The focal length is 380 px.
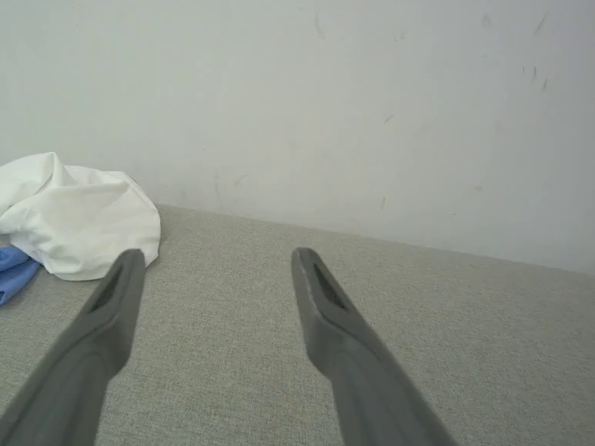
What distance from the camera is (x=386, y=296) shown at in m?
0.371

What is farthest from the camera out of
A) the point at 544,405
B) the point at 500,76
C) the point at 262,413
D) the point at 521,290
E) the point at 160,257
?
the point at 500,76

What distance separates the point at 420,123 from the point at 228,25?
30.0 centimetres

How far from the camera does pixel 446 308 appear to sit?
372mm

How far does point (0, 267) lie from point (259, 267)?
0.759 feet

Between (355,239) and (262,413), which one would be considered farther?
(355,239)

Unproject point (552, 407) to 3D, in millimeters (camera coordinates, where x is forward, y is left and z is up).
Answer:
(290, -174, -127)

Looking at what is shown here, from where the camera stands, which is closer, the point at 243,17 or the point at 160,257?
the point at 160,257

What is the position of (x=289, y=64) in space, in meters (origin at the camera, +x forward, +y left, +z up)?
(0.523, 0.011, 0.220)

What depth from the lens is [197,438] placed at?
0.218 m

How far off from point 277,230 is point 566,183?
1.415 feet

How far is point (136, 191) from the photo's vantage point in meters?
0.403

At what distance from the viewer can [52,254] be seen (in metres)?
0.285

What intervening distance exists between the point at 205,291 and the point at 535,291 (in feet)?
1.120

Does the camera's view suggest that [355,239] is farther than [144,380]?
Yes

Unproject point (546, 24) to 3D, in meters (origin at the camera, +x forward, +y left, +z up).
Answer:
(0.492, -0.302, 0.243)

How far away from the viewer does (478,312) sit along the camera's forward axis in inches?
14.80

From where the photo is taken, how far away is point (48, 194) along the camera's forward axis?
29.4cm

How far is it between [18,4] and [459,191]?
0.719 meters

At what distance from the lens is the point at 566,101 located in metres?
0.539

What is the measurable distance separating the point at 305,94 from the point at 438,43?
179mm

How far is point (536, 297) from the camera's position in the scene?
0.426 meters

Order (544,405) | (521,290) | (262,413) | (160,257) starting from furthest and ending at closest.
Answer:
(521,290) > (160,257) > (544,405) > (262,413)
